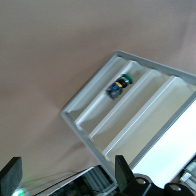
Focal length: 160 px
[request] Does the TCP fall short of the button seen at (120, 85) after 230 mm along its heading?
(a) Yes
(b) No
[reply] a
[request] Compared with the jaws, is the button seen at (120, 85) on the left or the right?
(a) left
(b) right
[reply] b
